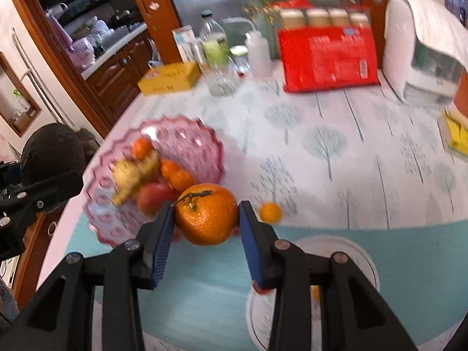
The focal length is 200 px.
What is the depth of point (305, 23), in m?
0.351
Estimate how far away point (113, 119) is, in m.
1.343
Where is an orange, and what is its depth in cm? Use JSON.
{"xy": [206, 220], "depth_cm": 10.5}
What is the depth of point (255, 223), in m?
0.096
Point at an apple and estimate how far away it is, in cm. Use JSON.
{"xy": [151, 196], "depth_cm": 30.4}
